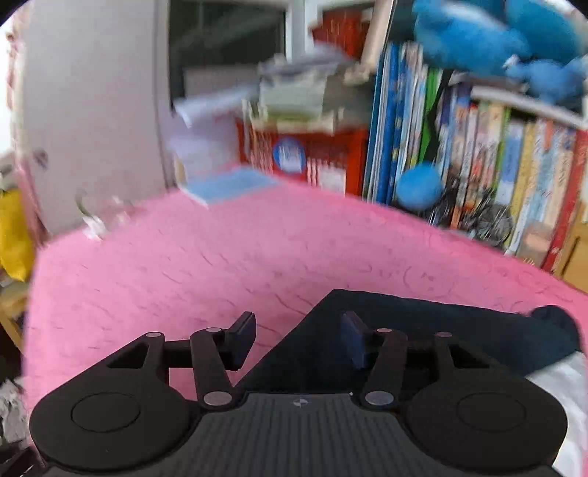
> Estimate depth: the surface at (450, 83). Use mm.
Roughly 302 mm from the viewpoint.
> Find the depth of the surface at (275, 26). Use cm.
Estimated at 57.7 cm.
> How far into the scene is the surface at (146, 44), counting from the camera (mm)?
Around 374 mm.
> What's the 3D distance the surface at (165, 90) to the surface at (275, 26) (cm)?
That's roughly 37.8 cm.
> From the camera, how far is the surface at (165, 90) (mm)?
About 463 mm.
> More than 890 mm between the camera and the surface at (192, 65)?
No
